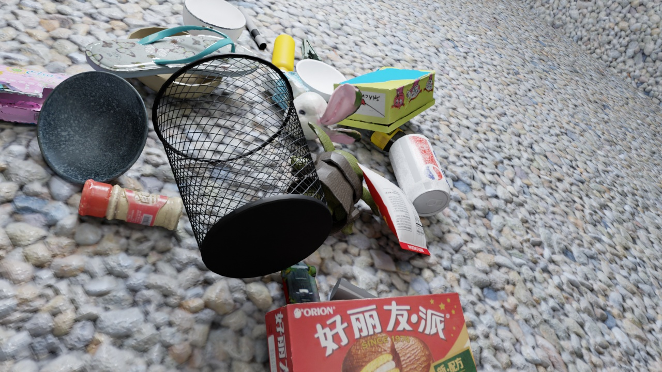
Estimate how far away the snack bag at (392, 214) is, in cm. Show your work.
Opposite edges: (373, 171), (424, 254)
True size ~ 14.7 cm
Size in the image = sqrt((424 - 373)**2 + (254 - 171)**2) = 97 px
Focal length ~ 470 px
Distance from the camera = focal length * true size / size in the image = 470 * 14.7 / 97 = 71.2 cm
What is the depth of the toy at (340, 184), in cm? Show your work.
Opposite edges: (318, 125), (345, 233)
True size ~ 16.2 cm
Size in the image = sqrt((345 - 318)**2 + (233 - 125)**2) = 111 px
Distance from the camera = focal length * true size / size in the image = 470 * 16.2 / 111 = 68.6 cm
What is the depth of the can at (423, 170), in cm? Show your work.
Opposite edges: (401, 136), (437, 213)
True size ~ 14.6 cm
Size in the image = sqrt((437 - 401)**2 + (213 - 136)**2) = 85 px
Distance from the camera = focal length * true size / size in the image = 470 * 14.6 / 85 = 80.7 cm
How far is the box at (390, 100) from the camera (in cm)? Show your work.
Opposite edges: (333, 86), (434, 86)
True size ~ 19.3 cm
Size in the image = 434 - 333 = 101 px
Distance from the camera = focal length * true size / size in the image = 470 * 19.3 / 101 = 89.8 cm
